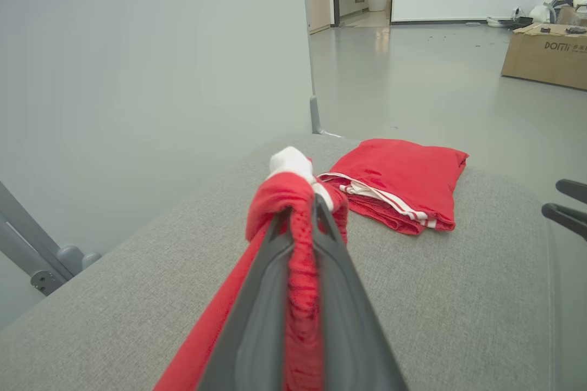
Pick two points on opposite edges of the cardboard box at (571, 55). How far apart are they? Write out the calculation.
Real span ≈ 32.5 cm
Endpoints: (569, 87), (574, 26)
Apparent span = sqrt((574 - 569)^2 + (87 - 26)^2) = 61 px
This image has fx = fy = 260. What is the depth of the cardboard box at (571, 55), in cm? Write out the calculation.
Depth = focal length * real span / apparent span = 260 * 32.5 / 61 = 138.5 cm
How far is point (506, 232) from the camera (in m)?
0.32
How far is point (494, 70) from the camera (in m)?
1.80
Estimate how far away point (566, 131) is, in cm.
112.3
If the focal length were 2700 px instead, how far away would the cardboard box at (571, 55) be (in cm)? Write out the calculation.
Depth = focal length * real span / apparent span = 2700 * 32.5 / 61 = 1438.5 cm
